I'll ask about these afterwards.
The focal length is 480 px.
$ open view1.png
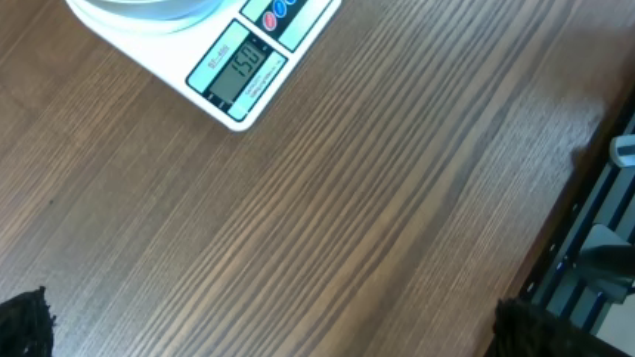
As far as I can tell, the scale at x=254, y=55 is 37.8cm from the camera.
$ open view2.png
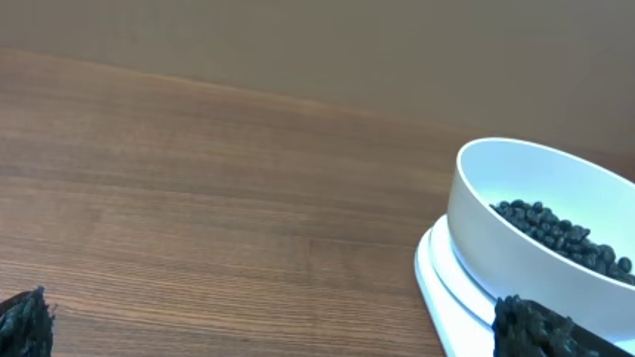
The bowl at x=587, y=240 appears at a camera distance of 37.9cm.
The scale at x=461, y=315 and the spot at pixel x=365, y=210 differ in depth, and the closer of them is the scale at x=461, y=315.
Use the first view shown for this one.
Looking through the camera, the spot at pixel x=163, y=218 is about 37.0cm away.
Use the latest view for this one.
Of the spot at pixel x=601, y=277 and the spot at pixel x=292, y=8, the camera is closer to the spot at pixel x=601, y=277.
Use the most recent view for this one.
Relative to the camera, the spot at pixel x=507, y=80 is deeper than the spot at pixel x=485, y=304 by 32.0cm.
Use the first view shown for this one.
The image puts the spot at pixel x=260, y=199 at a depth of 38.4cm.
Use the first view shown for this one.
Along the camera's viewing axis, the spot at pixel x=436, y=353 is 39.5cm out.
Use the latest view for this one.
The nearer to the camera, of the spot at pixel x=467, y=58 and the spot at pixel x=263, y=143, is the spot at pixel x=263, y=143.
